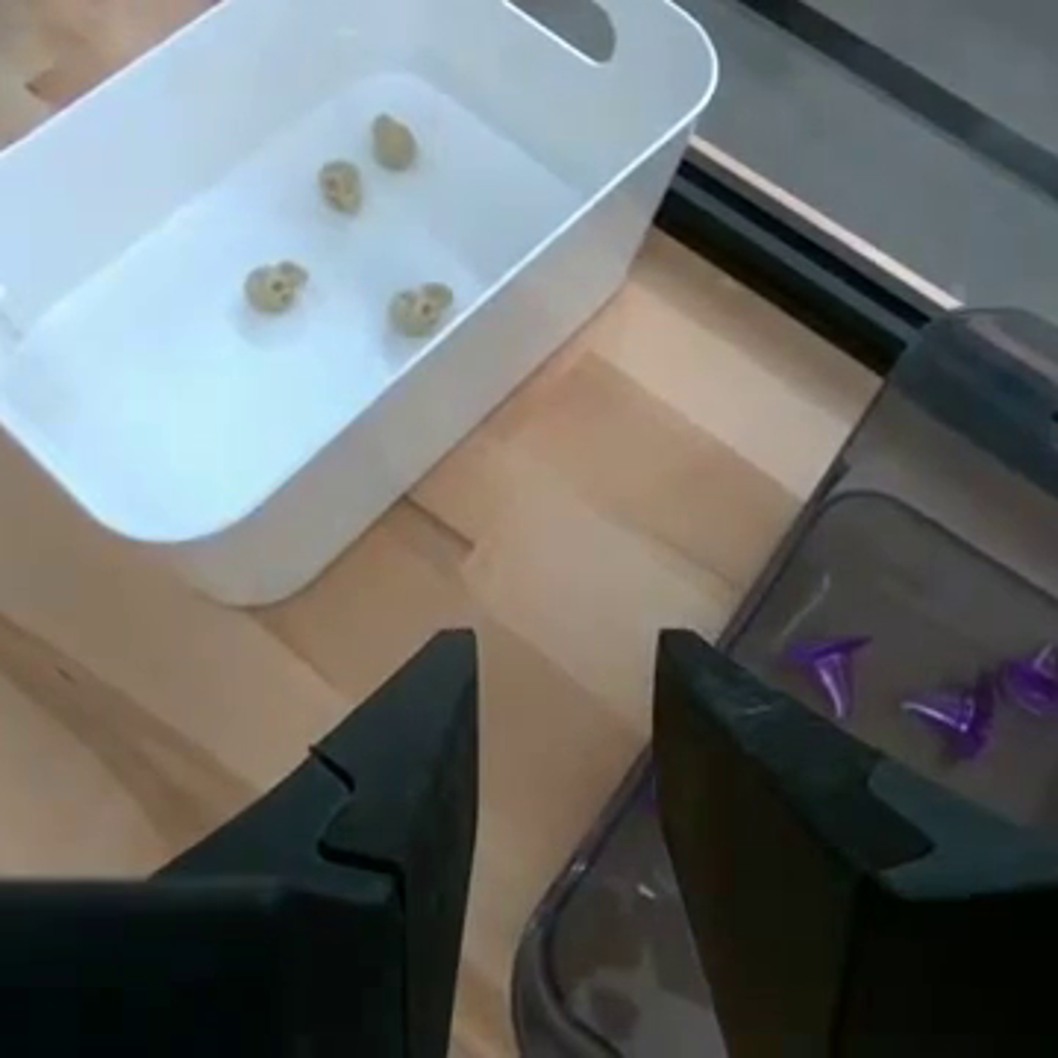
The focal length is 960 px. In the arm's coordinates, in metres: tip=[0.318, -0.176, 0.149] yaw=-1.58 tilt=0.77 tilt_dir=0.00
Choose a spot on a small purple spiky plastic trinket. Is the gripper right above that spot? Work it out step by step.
Small purple spiky plastic trinket: at (824, 656)
Where the gripper would land: (543, 824)
Gap right in the image: about 0.079 m
Gap up in the image: about 0.045 m
Image right, in the arm's axes = (cos(yaw), sin(yaw)) = (cos(-1.58), sin(-1.58)) = (-0.009, -1.000)
Image up, in the arm's axes = (-sin(yaw), cos(yaw)) = (1.000, -0.009)
Move = gap right * image right + gap up * image up = 0.079 * (-0.009, -1.000) + 0.045 * (1.000, -0.009) = (0.044, -0.079) m
Target = tip + move = (0.318, -0.176) + (0.044, -0.079) = (0.362, -0.255) m
Distance to move = sqrt(0.044^2 + (-0.079)^2) = 0.090 m
Lined up (within 0.02 m)? 0.090 >= 0.02, so no
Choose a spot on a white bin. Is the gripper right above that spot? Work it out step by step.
White bin: at (236, 427)
Where the gripper would land: (543, 824)
Gap right in the image: about -0.090 m
Gap up in the image: about 0.112 m
Image right, in the arm's axes = (cos(yaw), sin(yaw)) = (cos(-1.58), sin(-1.58)) = (-0.009, -1.000)
Image up, in the arm's axes = (-sin(yaw), cos(yaw)) = (1.000, -0.009)
Move = gap right * image right + gap up * image up = -0.090 * (-0.009, -1.000) + 0.112 * (1.000, -0.009) = (0.113, 0.089) m
Target = tip + move = (0.318, -0.176) + (0.113, 0.089) = (0.431, -0.087) m
Distance to move = sqrt(0.113^2 + 0.089^2) = 0.144 m
Lined up (within 0.02 m)? 0.144 >= 0.02, so no
